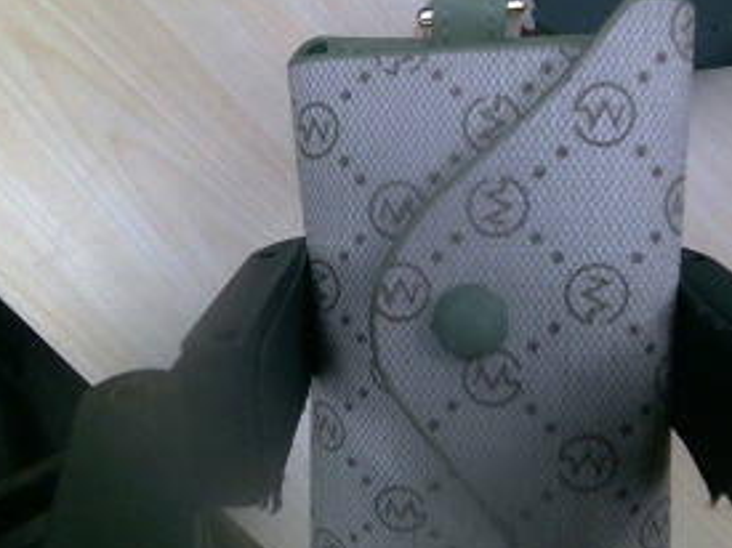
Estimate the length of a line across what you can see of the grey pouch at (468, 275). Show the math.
Actual span ≈ 5.2 cm
Endpoints: (312, 275), (677, 275)
Apparent span = 677 - 312 = 365 px
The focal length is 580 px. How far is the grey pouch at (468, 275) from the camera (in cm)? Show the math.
Distance from the camera = focal length × actual span / apparent span = 580 × 5.2 / 365 = 8.3 cm
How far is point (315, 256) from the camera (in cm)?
8.6
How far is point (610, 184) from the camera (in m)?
0.075
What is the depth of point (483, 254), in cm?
7.8
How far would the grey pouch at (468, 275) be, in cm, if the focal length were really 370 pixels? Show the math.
Distance from the camera = focal length × actual span / apparent span = 370 × 5.2 / 365 = 5.3 cm
